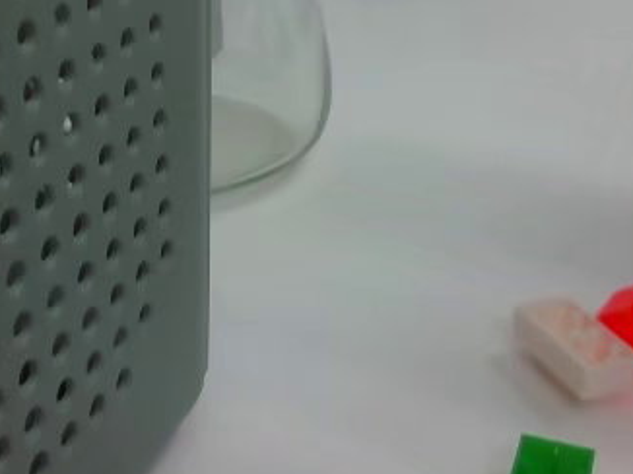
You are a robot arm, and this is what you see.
Relative to the camera, the point at (544, 136) sits at a depth of 0.464 metres.
Looking through the camera, the point at (387, 10) is about 0.615 metres away.
From where the picture was taken, the point at (354, 255) is about 0.378 metres away.
As far as I can tell, the point at (257, 434) is 0.295 metres from the camera.
The distance from the point at (387, 10) to the point at (354, 255) is 0.269 metres.
The photo places the point at (496, 304) at a depth of 0.354 metres.
The distance from the camera to the point at (68, 377) is 0.226 metres.
